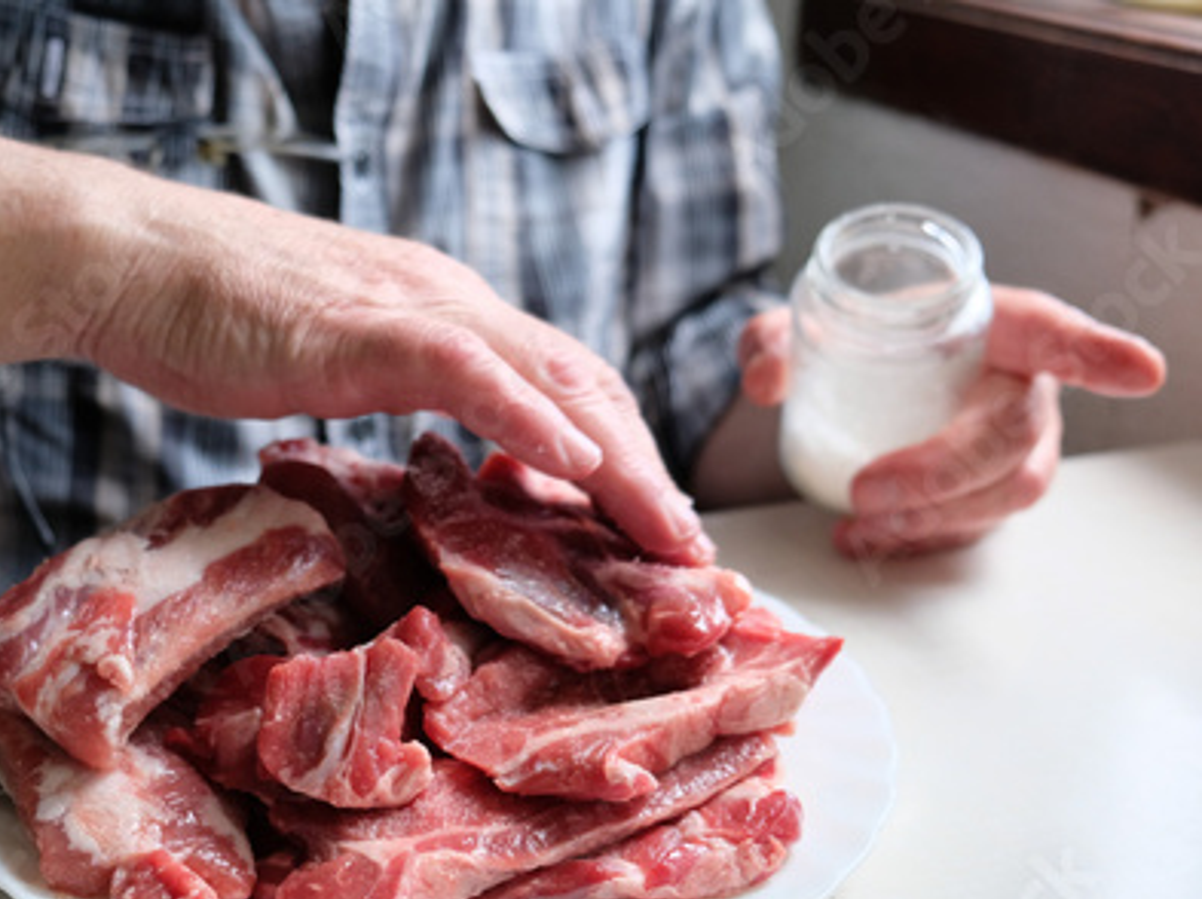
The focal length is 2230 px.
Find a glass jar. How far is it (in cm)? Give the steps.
Location: (879, 344)
Endpoints: (815, 503), (934, 212)
Span in the image = √((934 − 815)² + (503 − 212)²) = 314 px
True span ≈ 10.5 cm
Depth = focal length × true span ÷ span in the image = 2230 × 10.5 ÷ 314 = 74.6 cm
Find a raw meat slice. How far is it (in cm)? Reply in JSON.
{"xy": [466, 845], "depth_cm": 55.0}
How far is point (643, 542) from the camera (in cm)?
62.9
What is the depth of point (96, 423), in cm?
81.1
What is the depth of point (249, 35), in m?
0.812
